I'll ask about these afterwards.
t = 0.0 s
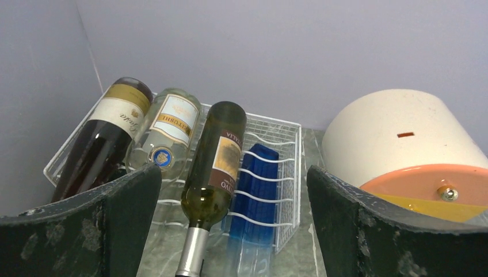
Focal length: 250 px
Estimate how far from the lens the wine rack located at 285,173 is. Close to 0.470 m.
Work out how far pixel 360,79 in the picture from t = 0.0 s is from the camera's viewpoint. Looks like 0.571 m.
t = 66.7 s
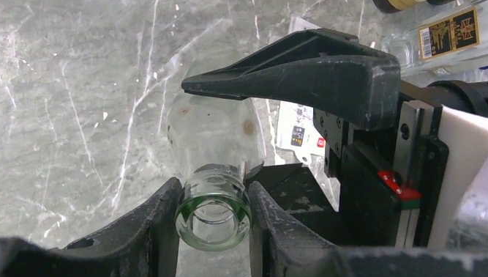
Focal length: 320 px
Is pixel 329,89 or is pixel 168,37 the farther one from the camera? Pixel 168,37, it's more distant.
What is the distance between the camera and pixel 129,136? Its depth is about 0.320 m.
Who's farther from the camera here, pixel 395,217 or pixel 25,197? My answer is pixel 25,197.
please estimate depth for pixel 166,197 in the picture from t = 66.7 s That's 0.113 m.
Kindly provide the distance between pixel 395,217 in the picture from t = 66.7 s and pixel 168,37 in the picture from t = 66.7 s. My estimate is 0.299 m.
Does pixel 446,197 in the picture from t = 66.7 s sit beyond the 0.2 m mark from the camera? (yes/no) no
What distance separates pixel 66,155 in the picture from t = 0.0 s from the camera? That's 0.380 m.
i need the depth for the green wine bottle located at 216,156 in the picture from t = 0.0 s It's about 0.368 m away.
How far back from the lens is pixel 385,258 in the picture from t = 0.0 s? About 0.066 m.
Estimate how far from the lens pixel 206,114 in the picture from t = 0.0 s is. 0.483 m from the camera.
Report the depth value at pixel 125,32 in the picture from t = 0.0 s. 0.527 m from the camera.
